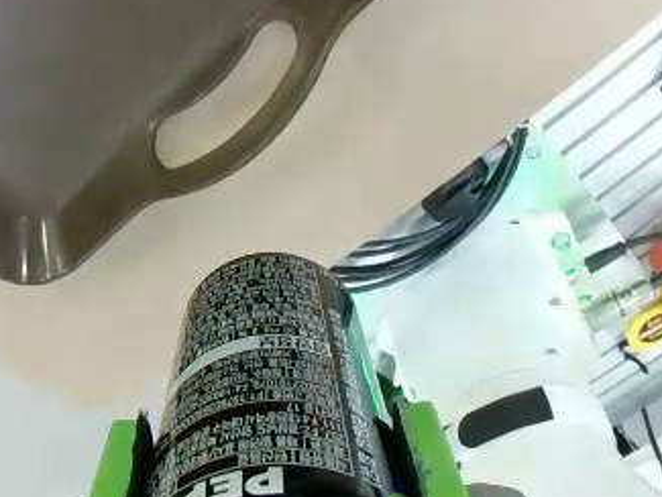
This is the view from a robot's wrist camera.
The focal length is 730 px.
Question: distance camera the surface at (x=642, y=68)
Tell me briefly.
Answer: 19.9 inches, roughly.

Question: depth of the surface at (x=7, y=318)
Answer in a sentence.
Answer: The depth is 15.5 inches.

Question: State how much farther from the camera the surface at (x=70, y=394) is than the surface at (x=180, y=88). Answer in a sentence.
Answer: The surface at (x=70, y=394) is 5.0 inches farther back.

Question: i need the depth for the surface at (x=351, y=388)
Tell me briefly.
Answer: 5.3 inches from the camera.

